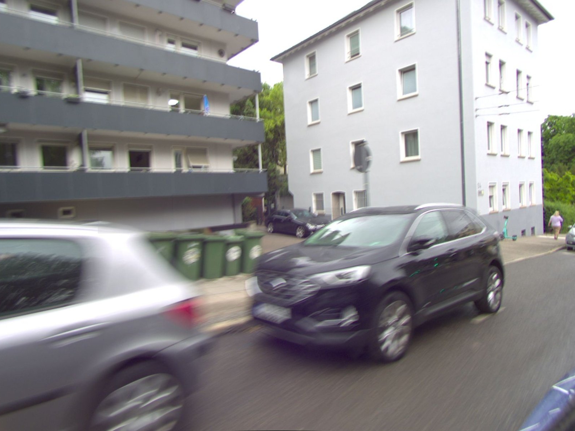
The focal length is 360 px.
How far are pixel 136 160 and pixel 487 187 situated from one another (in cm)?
1867

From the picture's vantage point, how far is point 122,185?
49.6 feet

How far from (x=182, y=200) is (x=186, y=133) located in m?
3.37

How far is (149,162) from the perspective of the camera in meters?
17.4

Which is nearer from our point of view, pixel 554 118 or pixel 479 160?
pixel 479 160

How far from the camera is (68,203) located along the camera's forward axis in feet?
49.3

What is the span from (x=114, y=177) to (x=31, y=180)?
2918 millimetres

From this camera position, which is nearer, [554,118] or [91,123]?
[91,123]

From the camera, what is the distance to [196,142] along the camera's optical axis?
18.9m

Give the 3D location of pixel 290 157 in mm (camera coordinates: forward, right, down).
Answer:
(26841, 230, -4175)

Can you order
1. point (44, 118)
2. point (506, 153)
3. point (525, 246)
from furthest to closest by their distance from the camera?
1. point (506, 153)
2. point (525, 246)
3. point (44, 118)

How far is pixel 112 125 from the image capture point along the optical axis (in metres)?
14.9

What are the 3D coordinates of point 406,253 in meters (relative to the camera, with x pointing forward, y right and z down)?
(4.07, 1.34, 0.41)

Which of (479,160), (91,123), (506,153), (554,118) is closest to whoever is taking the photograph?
(91,123)

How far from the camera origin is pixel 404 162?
19.8 metres

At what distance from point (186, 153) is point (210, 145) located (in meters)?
1.51

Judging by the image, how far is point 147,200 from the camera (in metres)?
17.2

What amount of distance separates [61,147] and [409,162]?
17933 mm

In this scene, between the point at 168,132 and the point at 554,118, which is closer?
the point at 168,132

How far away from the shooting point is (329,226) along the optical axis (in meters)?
5.57

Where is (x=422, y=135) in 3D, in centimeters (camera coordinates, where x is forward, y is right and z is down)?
(1886, 706, -405)

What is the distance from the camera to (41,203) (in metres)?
14.4

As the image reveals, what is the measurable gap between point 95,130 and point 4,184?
12.9 ft
